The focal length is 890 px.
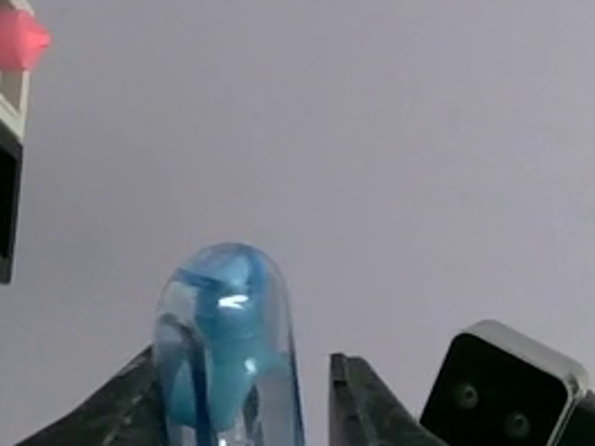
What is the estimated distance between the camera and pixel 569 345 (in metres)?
0.75

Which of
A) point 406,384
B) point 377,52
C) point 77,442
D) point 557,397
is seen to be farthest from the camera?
point 377,52

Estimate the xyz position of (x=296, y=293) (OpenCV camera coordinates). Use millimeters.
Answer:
(-1, 63, 774)

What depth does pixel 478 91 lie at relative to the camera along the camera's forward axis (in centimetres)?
80.9

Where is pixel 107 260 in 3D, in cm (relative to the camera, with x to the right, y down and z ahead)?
(-17.1, 3.4, 79.2)

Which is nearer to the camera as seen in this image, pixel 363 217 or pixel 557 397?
pixel 557 397

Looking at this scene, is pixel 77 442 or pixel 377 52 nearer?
pixel 77 442

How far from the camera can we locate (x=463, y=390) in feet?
0.92

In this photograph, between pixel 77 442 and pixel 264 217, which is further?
pixel 264 217

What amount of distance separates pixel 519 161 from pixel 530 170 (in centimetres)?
1.3

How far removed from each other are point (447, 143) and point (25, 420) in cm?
44.5

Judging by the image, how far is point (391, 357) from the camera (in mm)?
755

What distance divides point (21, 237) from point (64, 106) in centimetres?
12.9

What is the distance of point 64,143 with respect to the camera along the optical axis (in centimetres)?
82.2

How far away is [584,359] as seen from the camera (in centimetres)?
74.2

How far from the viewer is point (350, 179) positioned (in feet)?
2.62

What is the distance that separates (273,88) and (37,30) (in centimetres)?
25.2

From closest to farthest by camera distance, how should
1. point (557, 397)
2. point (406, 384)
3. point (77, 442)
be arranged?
point (77, 442) → point (557, 397) → point (406, 384)

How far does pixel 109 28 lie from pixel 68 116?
0.09 metres

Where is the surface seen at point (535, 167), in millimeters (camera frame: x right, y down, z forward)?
(210, -48, 788)

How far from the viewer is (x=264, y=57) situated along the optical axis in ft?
2.73

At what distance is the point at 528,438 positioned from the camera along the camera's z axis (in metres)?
0.27

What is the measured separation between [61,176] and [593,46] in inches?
19.62
